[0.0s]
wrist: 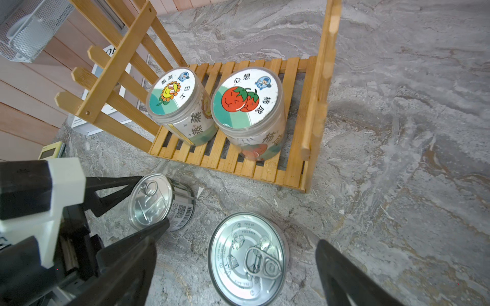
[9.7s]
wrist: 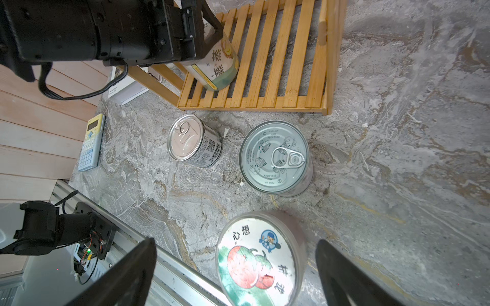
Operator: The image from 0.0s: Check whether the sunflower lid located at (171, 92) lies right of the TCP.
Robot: No
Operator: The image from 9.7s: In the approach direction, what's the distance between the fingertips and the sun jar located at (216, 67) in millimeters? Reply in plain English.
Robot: Approximately 238 mm.
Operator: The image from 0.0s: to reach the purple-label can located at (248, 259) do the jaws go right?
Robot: Yes
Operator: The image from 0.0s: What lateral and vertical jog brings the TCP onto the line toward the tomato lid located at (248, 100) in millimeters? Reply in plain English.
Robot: Go 13 mm right and 50 mm up.
